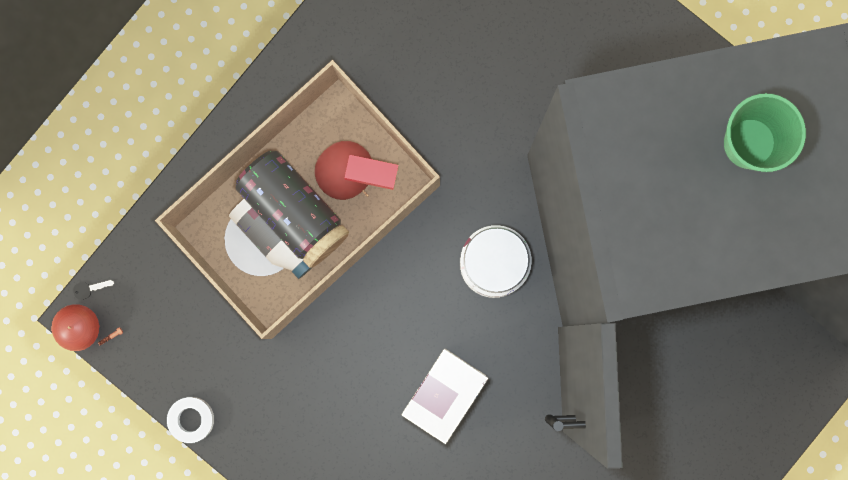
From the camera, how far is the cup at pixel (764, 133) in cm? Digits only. 154
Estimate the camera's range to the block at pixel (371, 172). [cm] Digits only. 205
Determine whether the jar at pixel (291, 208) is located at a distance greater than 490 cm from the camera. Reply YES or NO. NO
